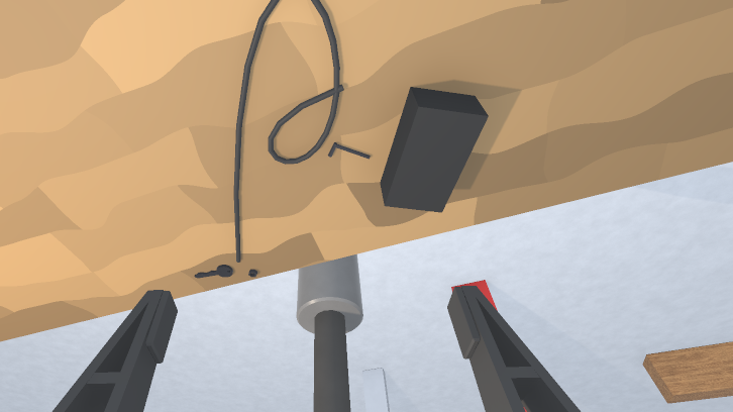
Q: Along the line the hand is pointing, how far ahead of the fingertips does the hex key at (346, 149) lie?
A. 0.433 meters B. 0.081 meters C. 0.247 meters D. 0.141 meters
A: C. 0.247 meters
Q: What's the distance from my viewpoint to the key at (219, 271)?
A. 0.114 meters B. 0.055 meters C. 0.485 meters D. 0.235 meters
A: C. 0.485 meters
Q: How far is the block in front of your fingers, counting only the direction they point?
A. 0.049 meters B. 0.131 meters C. 0.213 meters D. 0.080 meters
A: C. 0.213 meters
Q: Going 0.091 meters along the direction the fingers point: short of the surface at (406, 157) still?
A. Yes B. No
A: A. Yes
Q: If the hand keeps moving straight where it points, how far until the fingertips are level with the surface at (584, 21)?
A. 0.821 meters B. 0.245 meters C. 0.449 meters
A: B. 0.245 meters
Q: Which way should I jog the tool to line it up with the key at (219, 271), left or right?
A. left B. right
A: A. left
Q: to reach the block do the jaws go right?
A. No B. Yes
A: B. Yes
